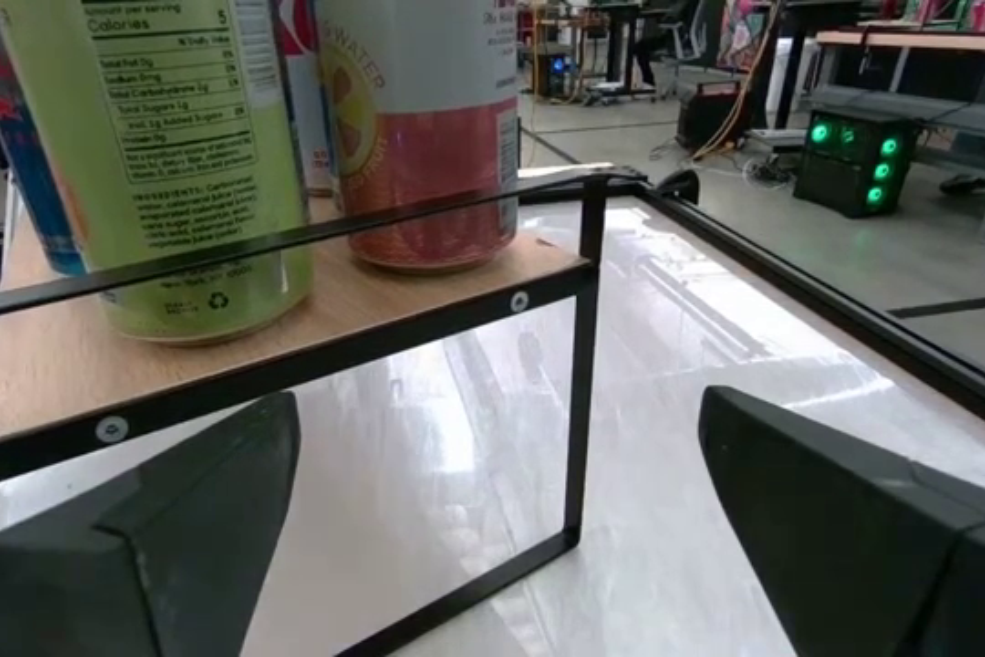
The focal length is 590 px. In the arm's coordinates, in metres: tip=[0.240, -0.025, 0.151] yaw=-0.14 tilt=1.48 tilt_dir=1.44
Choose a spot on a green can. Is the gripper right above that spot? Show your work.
Green can: at (150, 79)
Spot straight below the gripper: below the picture
Gap right in the picture ≈ -0.078 m
Gap up in the picture ≈ 0.061 m
Picture right, in the arm's axes = (cos(yaw), sin(yaw)) = (cos(-0.14), sin(-0.14)) = (0.990, -0.140)
Picture up, in the arm's axes = (-sin(yaw), cos(yaw)) = (0.140, 0.990)
Move = gap right · picture right + gap up · picture up = -0.078 · (0.990, -0.140) + 0.061 · (0.140, 0.990) = (-0.069, 0.071) m
Target = tip + move = (0.240, -0.025) + (-0.069, 0.071) = (0.171, 0.046) m
Distance to move = √((-0.069)² + 0.071²) = 0.099 m
Lined up (within 0.02 m)? 0.099 ≥ 0.02, so no
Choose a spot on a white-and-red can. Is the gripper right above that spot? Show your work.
White-and-red can: at (414, 53)
Spot straight below the gripper: below the picture
Gap right in the picture ≈ -0.016 m
Gap up in the picture ≈ 0.100 m
Picture right, in the arm's axes = (cos(yaw), sin(yaw)) = (cos(-0.14), sin(-0.14)) = (0.990, -0.140)
Picture up, in the arm's axes = (-sin(yaw), cos(yaw)) = (0.140, 0.990)
Move = gap right · picture right + gap up · picture up = -0.016 · (0.990, -0.140) + 0.100 · (0.140, 0.990) = (-0.002, 0.101) m
Target = tip + move = (0.240, -0.025) + (-0.002, 0.101) = (0.238, 0.076) m
Distance to move = √((-0.002)² + 0.101²) = 0.101 m
Lined up (within 0.02 m)? 0.101 ≥ 0.02, so no
